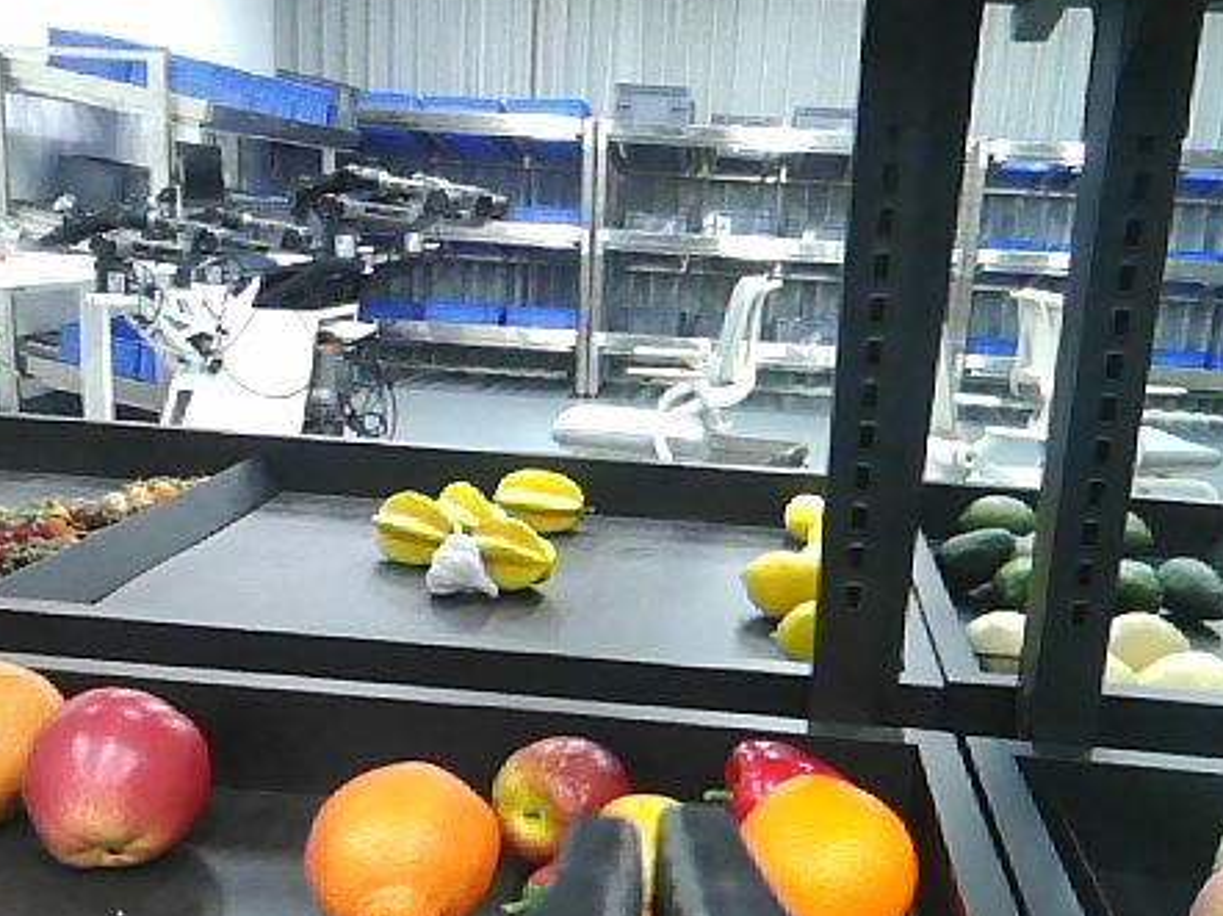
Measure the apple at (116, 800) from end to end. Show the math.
Actual size ≈ 9.6 cm
Edge pixels: (116, 687), (116, 867)
Apparent size = 867 − 687 = 180 px
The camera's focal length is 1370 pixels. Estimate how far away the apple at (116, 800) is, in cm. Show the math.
Depth = focal length × actual size / apparent size = 1370 × 9.6 / 180 = 73.1 cm
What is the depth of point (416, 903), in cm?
65.7
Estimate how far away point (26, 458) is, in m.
1.71
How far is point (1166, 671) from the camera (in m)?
0.98
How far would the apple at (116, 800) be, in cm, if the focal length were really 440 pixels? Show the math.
Depth = focal length × actual size / apparent size = 440 × 9.6 / 180 = 23.5 cm
